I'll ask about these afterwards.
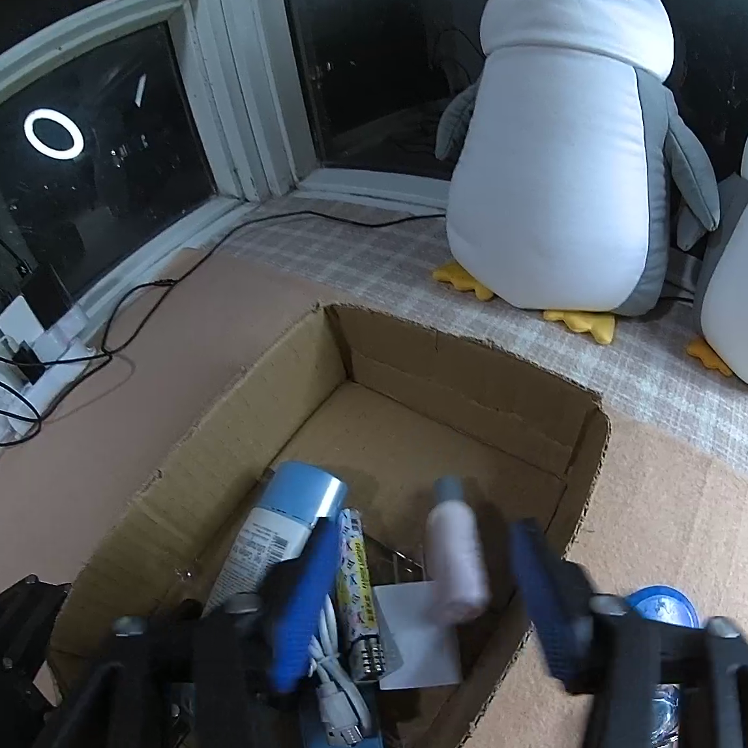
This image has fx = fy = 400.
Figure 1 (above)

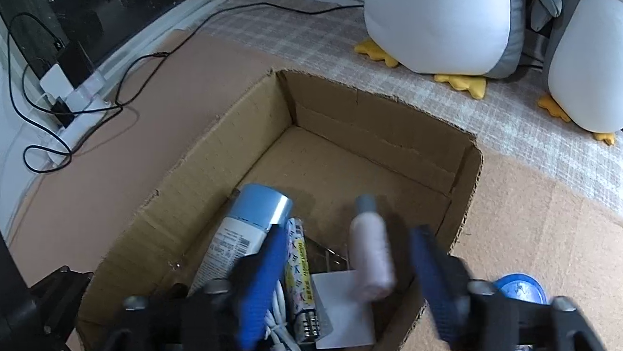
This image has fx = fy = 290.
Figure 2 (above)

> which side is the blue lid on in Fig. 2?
right
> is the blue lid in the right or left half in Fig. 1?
right
